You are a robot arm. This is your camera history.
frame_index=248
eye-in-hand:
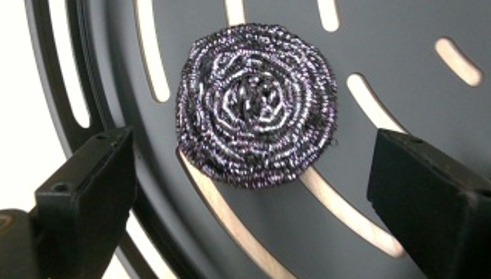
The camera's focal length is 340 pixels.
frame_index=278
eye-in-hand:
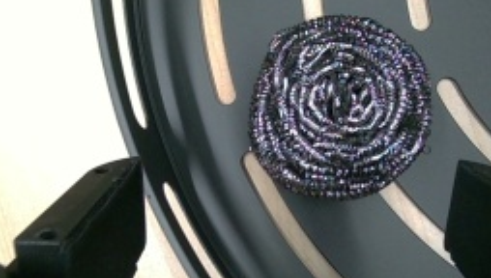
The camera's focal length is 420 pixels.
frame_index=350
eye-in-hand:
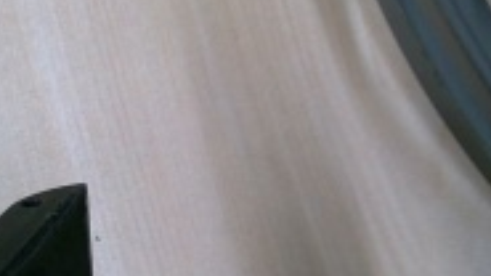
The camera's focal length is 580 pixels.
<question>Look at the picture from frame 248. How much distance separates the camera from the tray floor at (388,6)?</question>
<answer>approx. 15.0 cm</answer>
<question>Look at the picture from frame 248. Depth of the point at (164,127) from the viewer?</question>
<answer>approx. 15.0 cm</answer>
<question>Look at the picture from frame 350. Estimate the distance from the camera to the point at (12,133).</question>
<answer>approx. 16.6 cm</answer>
